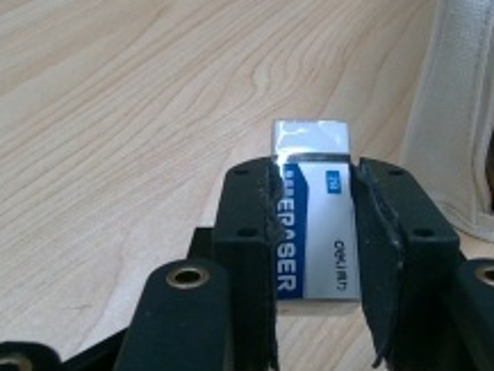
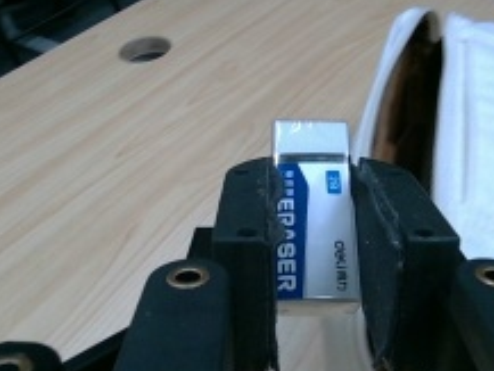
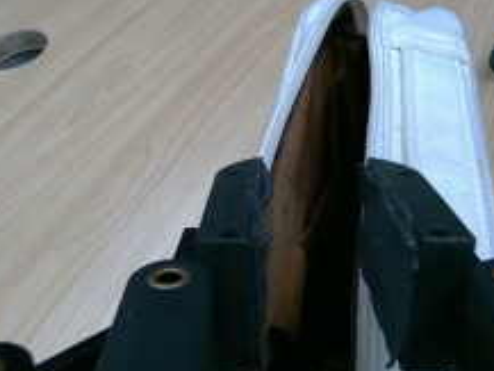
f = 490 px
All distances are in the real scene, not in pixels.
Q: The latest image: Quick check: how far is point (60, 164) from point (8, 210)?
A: 38mm
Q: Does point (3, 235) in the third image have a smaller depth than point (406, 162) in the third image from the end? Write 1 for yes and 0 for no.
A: 0
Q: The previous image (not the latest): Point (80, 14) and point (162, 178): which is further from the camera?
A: point (80, 14)
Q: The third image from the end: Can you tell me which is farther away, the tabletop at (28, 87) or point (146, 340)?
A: the tabletop at (28, 87)
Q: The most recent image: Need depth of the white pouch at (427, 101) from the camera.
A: 142mm
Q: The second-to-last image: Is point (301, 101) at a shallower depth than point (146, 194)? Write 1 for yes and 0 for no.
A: 0
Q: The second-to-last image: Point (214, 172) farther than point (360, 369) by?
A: 173mm
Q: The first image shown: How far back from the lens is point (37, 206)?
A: 186mm
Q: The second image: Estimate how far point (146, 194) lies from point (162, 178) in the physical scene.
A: 17mm
